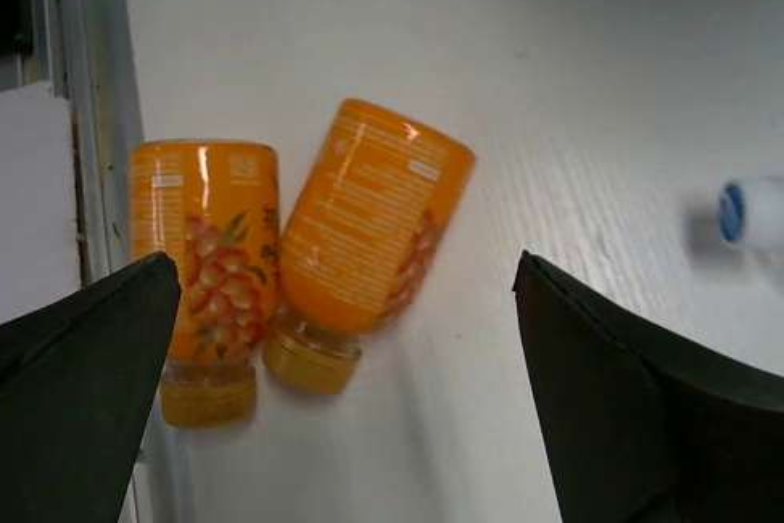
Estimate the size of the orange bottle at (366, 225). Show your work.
True span ≈ 11.8 cm
Edge pixels: (294, 387), (414, 121)
Span in the image = √((414 - 294)² + (387 - 121)²) = 292 px
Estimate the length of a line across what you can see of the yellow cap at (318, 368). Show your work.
True span ≈ 3.8 cm
Edge pixels: (264, 349), (349, 379)
Span in the image = √((349 - 264)² + (379 - 349)²) = 90 px
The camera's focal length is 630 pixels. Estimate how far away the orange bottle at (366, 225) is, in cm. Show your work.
Depth = focal length · true span / span in the image = 630 · 11.8 / 292 = 25.5 cm
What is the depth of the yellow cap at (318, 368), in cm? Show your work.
Depth = focal length · true span / span in the image = 630 · 3.8 / 90 = 26.6 cm
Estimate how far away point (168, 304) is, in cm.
14.3
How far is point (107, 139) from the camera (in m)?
0.342
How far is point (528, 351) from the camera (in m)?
0.137
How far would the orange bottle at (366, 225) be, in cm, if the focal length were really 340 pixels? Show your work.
Depth = focal length · true span / span in the image = 340 · 11.8 / 292 = 13.7 cm
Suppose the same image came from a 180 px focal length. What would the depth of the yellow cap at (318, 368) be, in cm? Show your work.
Depth = focal length · true span / span in the image = 180 · 3.8 / 90 = 7.6 cm
